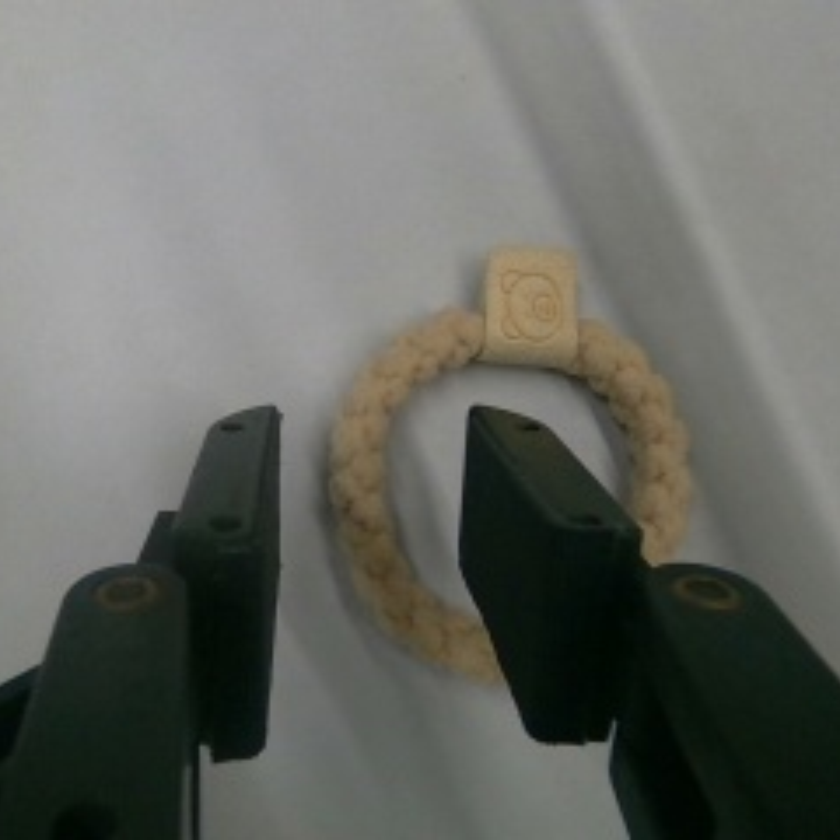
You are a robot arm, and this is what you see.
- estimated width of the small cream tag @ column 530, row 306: 14 mm
